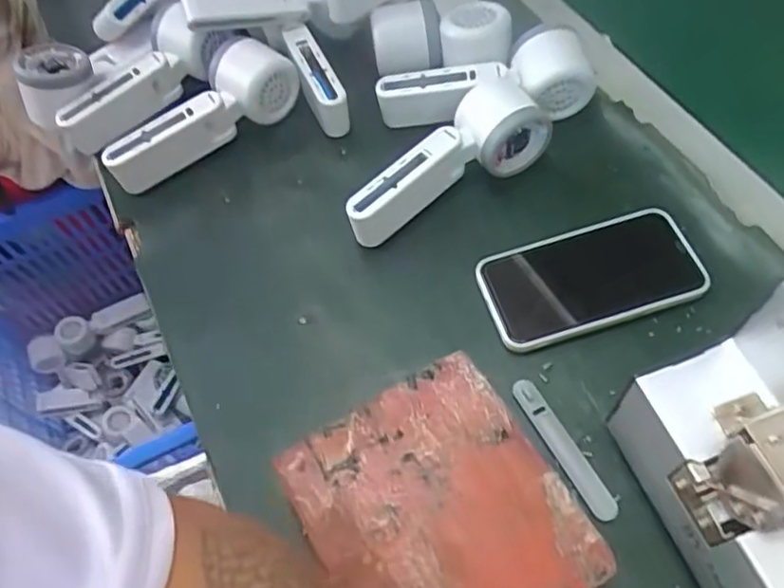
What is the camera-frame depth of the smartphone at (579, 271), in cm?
43.4
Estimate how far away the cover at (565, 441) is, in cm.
38.4
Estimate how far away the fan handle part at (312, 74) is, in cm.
52.4
